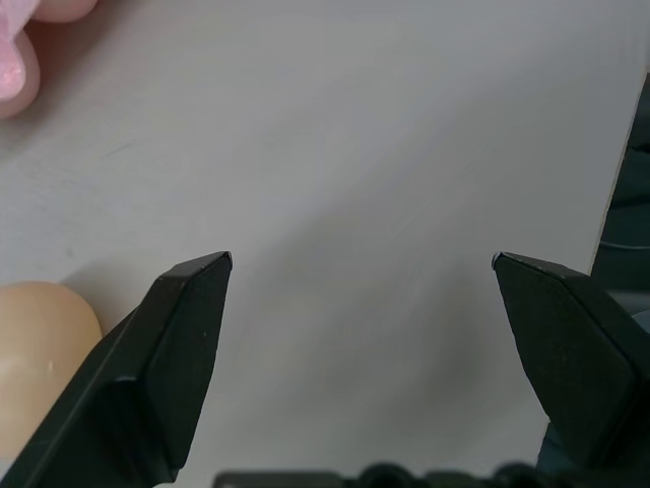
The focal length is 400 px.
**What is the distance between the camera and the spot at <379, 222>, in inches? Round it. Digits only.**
5

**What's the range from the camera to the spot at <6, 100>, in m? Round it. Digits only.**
0.14

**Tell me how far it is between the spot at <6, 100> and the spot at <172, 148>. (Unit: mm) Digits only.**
59

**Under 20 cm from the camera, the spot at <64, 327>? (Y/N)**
Y.

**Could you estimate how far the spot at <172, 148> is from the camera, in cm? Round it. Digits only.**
15

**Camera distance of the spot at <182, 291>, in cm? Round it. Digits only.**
7

